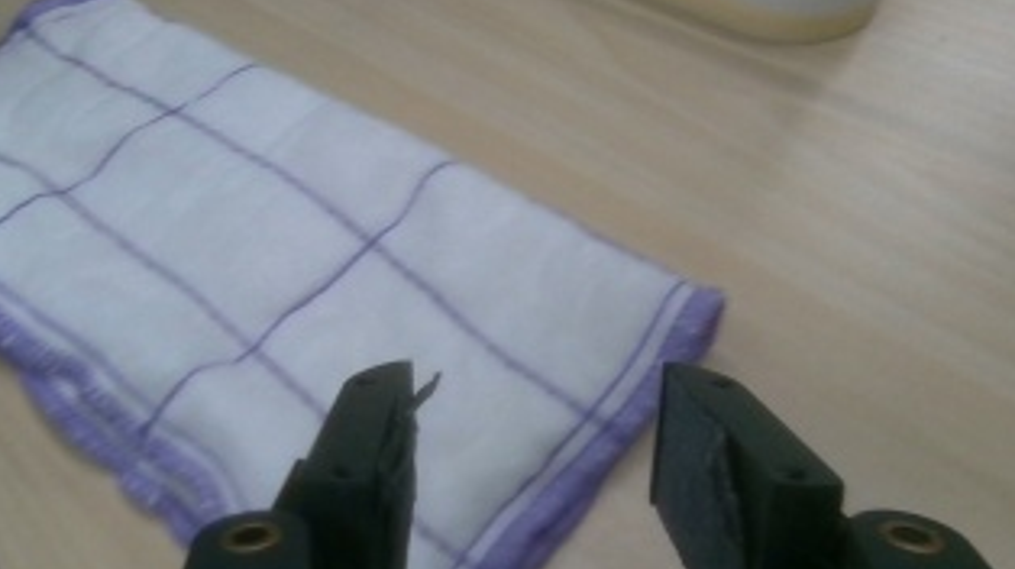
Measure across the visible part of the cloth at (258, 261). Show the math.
True span ~ 13.9 cm
Opposite edges: (77, 445), (390, 128)
Span in the image = sqrt((390 - 77)**2 + (445 - 128)**2) = 445 px
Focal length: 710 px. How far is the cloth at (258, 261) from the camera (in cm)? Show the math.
Distance from the camera = focal length * true span / span in the image = 710 * 13.9 / 445 = 22.2 cm
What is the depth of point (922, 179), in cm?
20.9
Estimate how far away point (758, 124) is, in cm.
22.7
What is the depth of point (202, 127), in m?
0.250
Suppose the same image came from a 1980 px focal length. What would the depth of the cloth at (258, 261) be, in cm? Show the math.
Distance from the camera = focal length * true span / span in the image = 1980 * 13.9 / 445 = 61.8 cm
